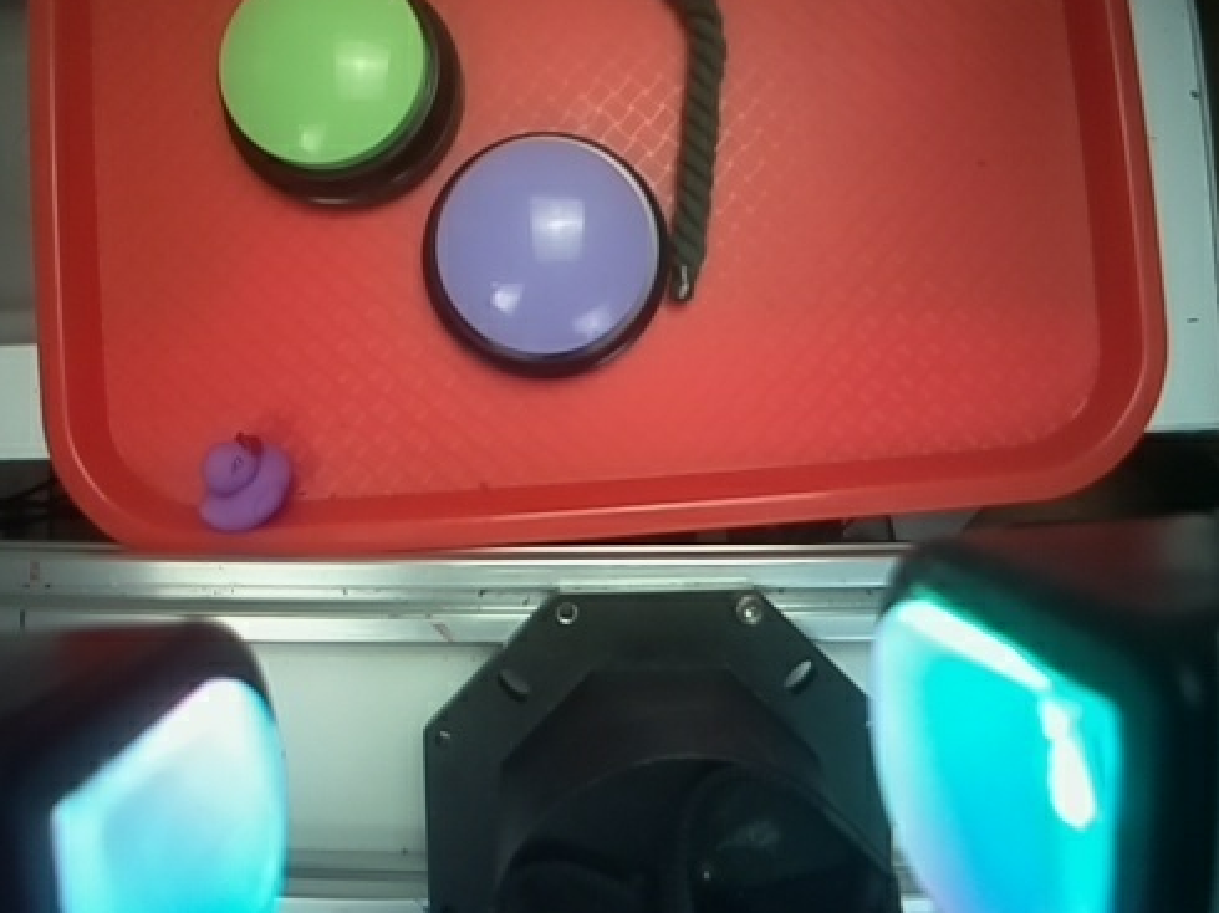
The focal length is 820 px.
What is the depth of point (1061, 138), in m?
0.32
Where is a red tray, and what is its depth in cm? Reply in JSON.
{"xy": [580, 498], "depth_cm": 30.2}
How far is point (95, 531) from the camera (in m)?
0.31
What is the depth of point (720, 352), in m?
0.31
